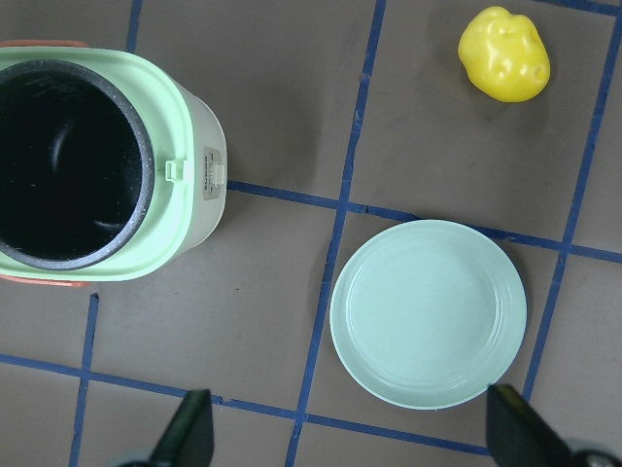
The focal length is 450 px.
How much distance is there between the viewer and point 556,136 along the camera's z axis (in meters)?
0.46

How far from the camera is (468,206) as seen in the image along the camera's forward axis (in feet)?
1.56

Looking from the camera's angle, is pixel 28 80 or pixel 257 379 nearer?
pixel 28 80

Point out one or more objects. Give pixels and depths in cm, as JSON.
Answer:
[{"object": "pepper", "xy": [503, 54], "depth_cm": 40.9}]

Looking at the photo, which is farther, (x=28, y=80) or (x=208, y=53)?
(x=208, y=53)

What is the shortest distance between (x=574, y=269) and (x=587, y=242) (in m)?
0.03

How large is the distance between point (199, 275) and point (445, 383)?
293mm

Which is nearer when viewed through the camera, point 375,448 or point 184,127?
point 184,127

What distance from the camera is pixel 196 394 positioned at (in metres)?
0.14

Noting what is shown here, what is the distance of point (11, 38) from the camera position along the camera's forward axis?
0.47 metres

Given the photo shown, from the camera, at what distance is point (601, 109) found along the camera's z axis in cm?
45.8

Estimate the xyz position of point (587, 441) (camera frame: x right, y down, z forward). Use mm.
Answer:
(304, 237, 501)

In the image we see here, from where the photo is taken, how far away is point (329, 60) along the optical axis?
0.46 meters

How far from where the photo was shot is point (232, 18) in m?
0.46

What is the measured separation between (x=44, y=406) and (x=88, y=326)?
0.367 ft

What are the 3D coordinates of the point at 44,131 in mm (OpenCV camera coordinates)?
(-232, -84, 380)

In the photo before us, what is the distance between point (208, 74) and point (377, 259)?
26.0 cm

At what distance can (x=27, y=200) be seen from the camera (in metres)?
0.37
